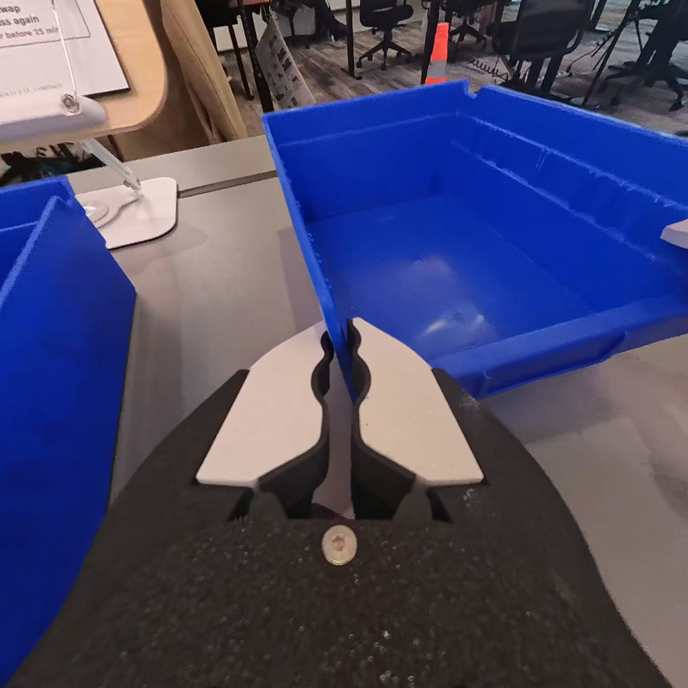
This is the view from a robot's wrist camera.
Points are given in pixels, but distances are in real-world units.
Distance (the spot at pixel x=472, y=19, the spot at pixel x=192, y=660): 226.9in
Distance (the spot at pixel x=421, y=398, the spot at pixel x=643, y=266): 7.9in
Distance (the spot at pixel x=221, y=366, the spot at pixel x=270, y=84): 94.2in
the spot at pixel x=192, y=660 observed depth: 1.5in
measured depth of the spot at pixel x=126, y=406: 8.4in
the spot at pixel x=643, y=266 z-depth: 7.1in
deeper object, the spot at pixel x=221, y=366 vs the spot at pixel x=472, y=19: the spot at pixel x=472, y=19
